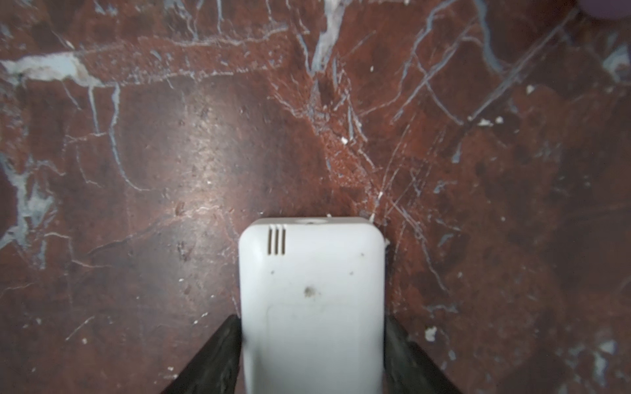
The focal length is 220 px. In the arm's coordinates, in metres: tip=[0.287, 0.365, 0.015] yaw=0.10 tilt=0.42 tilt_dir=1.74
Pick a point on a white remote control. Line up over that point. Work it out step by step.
White remote control: pixel (311, 290)
Going straight down, the gripper lands at: (304, 325)
Gap right in the image ~ 0.003 m
Gap up in the image ~ 0.022 m
Image right, in the arm's axes = (cos(yaw), sin(yaw)) = (cos(0.10), sin(0.10)) = (0.995, 0.100)
Image up, in the arm's axes = (-sin(yaw), cos(yaw)) = (-0.100, 0.995)
Move = gap right * image right + gap up * image up = 0.003 * (0.995, 0.100) + 0.022 * (-0.100, 0.995) = (0.001, 0.022) m
Goal = tip + move = (0.287, 0.365) + (0.001, 0.022) = (0.288, 0.387) m
Length of the move = sqrt(0.001**2 + 0.022**2) = 0.022 m
Already lined up (within 0.02 m)? 0.022 >= 0.02, so no
